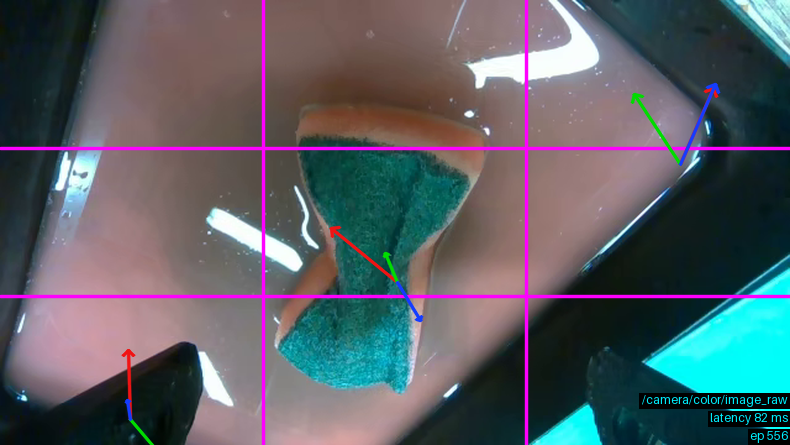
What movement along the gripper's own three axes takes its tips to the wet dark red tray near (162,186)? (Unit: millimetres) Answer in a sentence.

The wet dark red tray near (162,186) is 78 mm to the left, 25 mm up and 55 mm forward.

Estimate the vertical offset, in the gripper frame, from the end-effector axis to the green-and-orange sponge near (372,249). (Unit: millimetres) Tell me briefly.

A correction of 16 mm up.

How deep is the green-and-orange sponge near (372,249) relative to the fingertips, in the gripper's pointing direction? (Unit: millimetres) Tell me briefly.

Still 27 mm.

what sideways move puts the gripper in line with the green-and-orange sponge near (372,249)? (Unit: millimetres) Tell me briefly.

Roughly 6 mm to the left.

